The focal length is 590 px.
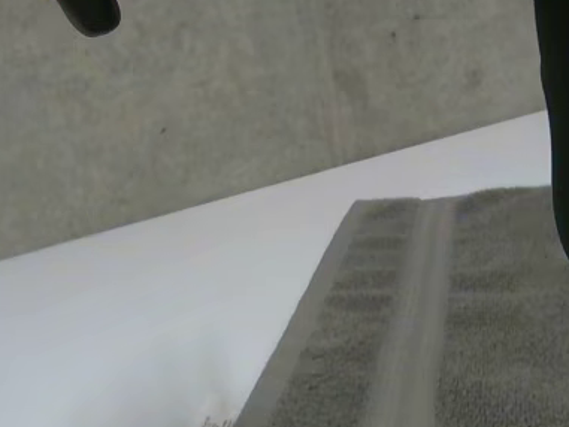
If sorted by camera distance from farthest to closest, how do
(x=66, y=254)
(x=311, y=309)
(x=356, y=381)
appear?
1. (x=66, y=254)
2. (x=311, y=309)
3. (x=356, y=381)

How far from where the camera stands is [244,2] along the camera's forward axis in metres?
0.66

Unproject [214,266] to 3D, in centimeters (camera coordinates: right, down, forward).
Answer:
(-6.1, 4.6, 53.1)

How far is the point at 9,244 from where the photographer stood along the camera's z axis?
0.67 meters

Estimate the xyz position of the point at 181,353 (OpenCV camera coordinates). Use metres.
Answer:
(-0.069, 0.093, 0.409)

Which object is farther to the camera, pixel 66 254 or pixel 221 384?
pixel 66 254

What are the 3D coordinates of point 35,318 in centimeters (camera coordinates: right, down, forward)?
(-20.7, 8.7, 51.0)

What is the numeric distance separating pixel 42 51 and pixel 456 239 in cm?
46.3

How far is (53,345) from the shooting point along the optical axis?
1.510 ft

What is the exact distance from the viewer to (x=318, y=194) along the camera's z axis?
656mm

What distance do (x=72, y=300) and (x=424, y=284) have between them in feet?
1.01

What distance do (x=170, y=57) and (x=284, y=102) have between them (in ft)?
0.47

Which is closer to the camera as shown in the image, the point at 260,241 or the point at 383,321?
the point at 383,321

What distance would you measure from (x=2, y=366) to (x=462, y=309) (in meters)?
0.33

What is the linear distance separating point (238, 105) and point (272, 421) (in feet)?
1.47

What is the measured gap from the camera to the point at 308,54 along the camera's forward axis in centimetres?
69.9

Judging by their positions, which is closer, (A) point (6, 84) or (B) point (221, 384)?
(B) point (221, 384)

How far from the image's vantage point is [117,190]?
688 mm

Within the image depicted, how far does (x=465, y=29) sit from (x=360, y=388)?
0.57 meters

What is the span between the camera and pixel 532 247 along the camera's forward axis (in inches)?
16.68

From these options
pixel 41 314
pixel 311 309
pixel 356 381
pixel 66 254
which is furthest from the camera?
pixel 66 254

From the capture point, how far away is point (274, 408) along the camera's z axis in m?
0.33

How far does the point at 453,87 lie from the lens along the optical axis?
76.9cm
